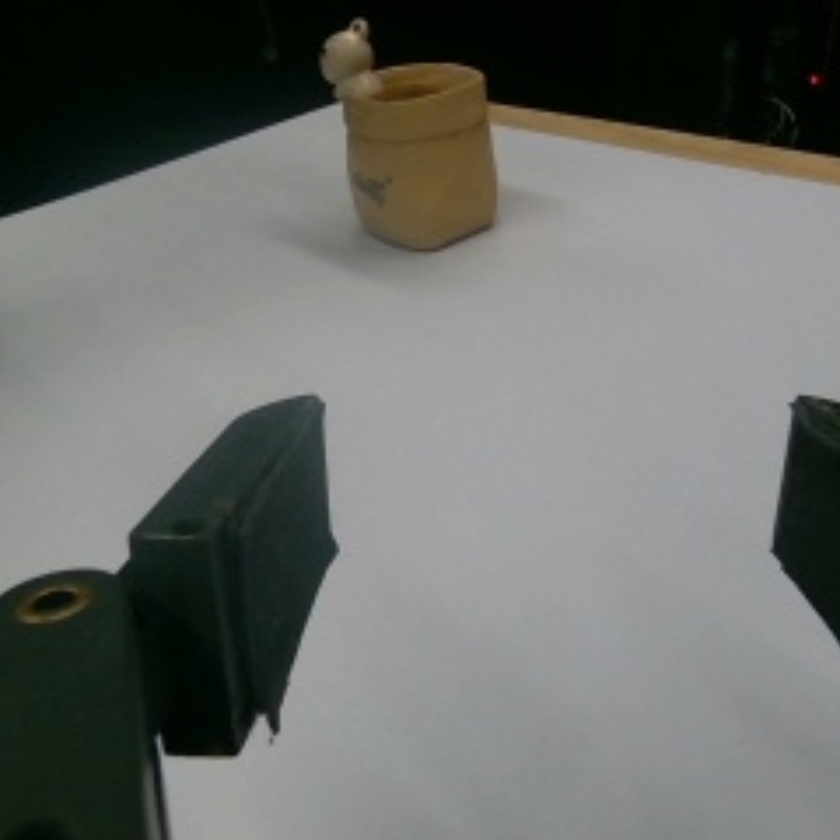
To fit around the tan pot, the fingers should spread 7.4 centimetres.
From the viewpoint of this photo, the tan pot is 36.9 centimetres away.
